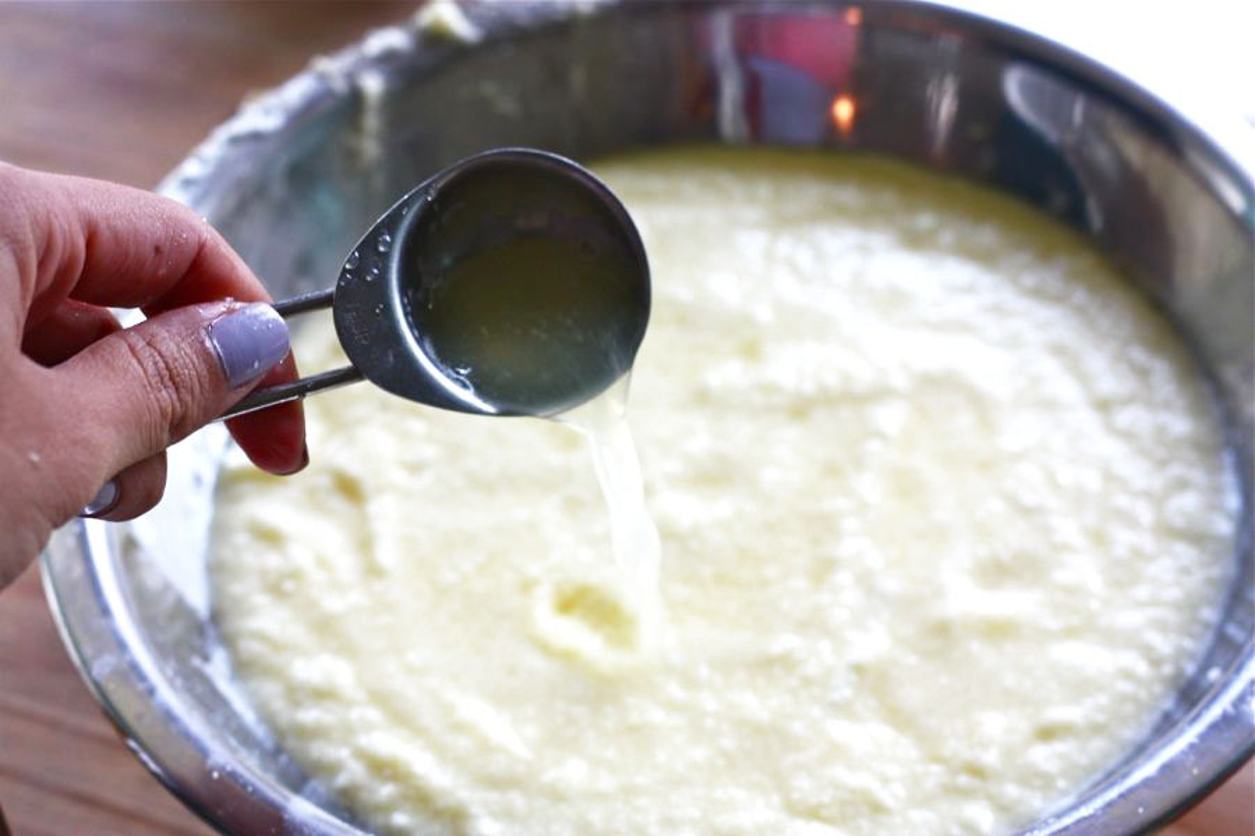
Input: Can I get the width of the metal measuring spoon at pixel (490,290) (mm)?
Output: My estimate is 41 millimetres.
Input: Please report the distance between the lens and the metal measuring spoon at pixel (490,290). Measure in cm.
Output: It's about 31.2 centimetres away.
